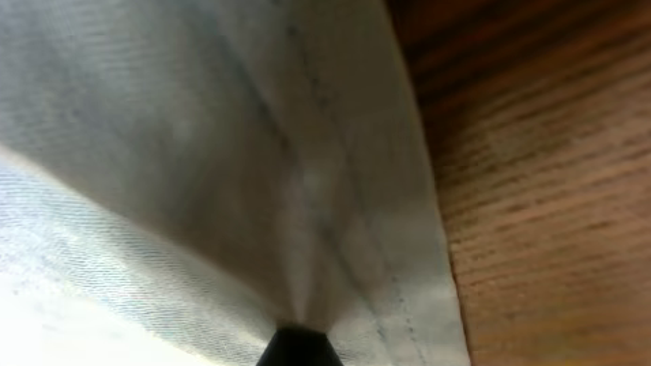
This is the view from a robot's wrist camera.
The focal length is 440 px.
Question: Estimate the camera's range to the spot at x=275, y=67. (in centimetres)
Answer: 5 centimetres

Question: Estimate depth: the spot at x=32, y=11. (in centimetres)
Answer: 5 centimetres

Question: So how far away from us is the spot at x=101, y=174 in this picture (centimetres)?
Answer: 6 centimetres

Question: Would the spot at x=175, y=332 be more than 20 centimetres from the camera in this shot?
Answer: no

